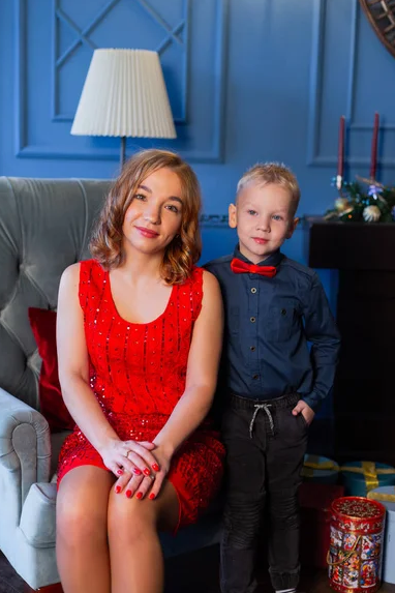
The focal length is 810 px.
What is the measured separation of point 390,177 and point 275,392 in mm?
1481

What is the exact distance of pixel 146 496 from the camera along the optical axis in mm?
1596

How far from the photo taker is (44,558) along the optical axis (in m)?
1.73

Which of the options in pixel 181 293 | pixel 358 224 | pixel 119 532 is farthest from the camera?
pixel 358 224

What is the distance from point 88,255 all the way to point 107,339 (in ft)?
1.71

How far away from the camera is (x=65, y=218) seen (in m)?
2.25

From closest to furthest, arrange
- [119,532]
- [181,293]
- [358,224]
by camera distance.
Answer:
[119,532] → [181,293] → [358,224]

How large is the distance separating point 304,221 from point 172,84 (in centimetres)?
71

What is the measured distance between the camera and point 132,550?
60.7 inches

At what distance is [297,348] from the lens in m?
1.92

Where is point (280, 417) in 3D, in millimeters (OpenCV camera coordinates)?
(194, 282, 1888)

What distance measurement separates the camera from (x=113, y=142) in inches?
120

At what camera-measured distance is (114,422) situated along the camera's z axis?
71.0 inches

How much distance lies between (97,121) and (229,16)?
704mm

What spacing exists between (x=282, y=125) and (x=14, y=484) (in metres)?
1.82

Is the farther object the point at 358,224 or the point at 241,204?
the point at 358,224

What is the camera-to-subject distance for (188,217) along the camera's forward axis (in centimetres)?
185

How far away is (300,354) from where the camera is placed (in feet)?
6.31

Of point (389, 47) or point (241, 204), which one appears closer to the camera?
point (241, 204)

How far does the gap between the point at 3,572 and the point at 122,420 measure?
712mm

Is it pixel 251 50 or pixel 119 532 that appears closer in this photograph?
pixel 119 532

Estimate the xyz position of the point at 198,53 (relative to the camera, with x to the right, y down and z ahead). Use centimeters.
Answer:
(0, -90, 299)

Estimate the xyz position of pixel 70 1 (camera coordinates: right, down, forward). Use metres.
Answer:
(-0.46, -1.07, 2.94)
